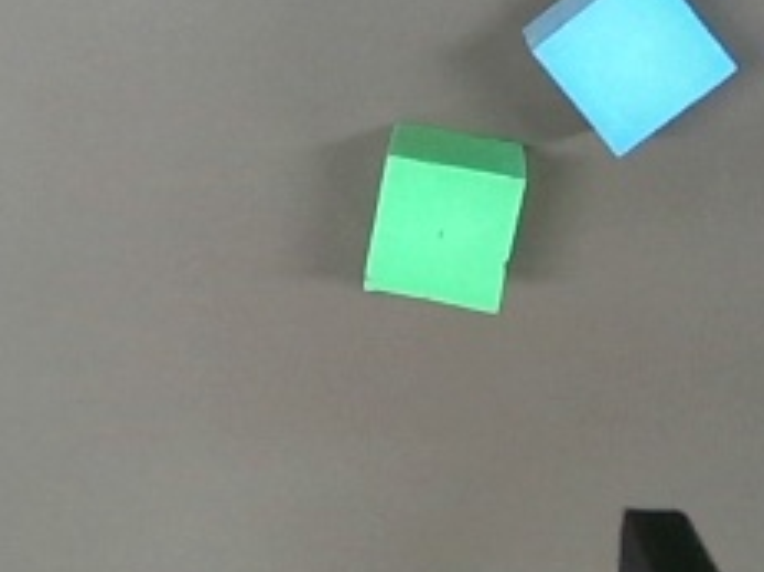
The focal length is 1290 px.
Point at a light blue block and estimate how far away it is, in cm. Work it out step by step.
Position in the image: (623, 44)
Edges: (569, 98), (688, 3)
Span in pixels = √((688 − 569)² + (98 − 3)²) = 152 px
Physical span ≈ 6.1 cm
Distance from the camera = focal length × physical span ÷ span in pixels = 1290 × 6.1 ÷ 152 = 51.8 cm
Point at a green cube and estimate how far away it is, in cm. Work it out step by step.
Position in the image: (454, 186)
Edges: (430, 298), (463, 133)
Span in pixels = √((463 − 430)² + (298 − 133)²) = 168 px
Physical span ≈ 7.5 cm
Distance from the camera = focal length × physical span ÷ span in pixels = 1290 × 7.5 ÷ 168 = 57.6 cm
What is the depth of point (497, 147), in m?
0.580
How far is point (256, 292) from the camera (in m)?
0.626
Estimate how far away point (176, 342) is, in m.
0.635
